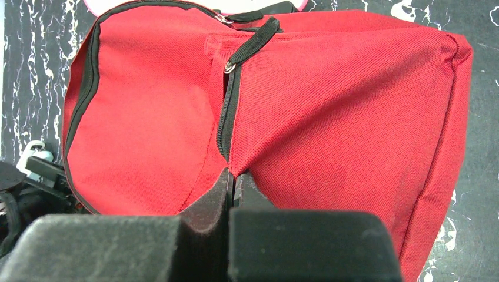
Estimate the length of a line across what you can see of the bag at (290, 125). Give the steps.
Physical size ≈ 42.3 cm
Opposite edges: (71, 78), (461, 162)
Size in pixels = √((461 − 71)² + (162 − 78)²) = 399 px
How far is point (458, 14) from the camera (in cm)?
29.3
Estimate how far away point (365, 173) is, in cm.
18.0
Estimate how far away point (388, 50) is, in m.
0.174
